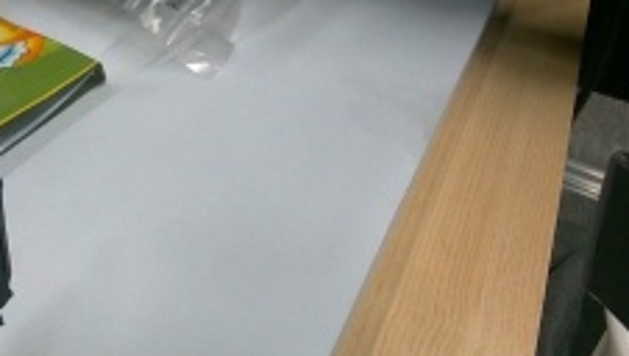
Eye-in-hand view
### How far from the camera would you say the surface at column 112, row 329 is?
About 17.0 centimeters

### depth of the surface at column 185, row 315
About 17.9 centimeters

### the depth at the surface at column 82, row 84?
About 24.2 centimeters

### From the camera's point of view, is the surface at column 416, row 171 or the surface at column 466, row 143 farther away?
The surface at column 466, row 143

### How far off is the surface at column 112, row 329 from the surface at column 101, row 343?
About 0.5 centimeters

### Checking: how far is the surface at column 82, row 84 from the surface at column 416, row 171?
About 14.1 centimeters

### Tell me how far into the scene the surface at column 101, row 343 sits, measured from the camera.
About 16.6 centimeters

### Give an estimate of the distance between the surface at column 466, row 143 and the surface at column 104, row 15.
About 19.5 centimeters

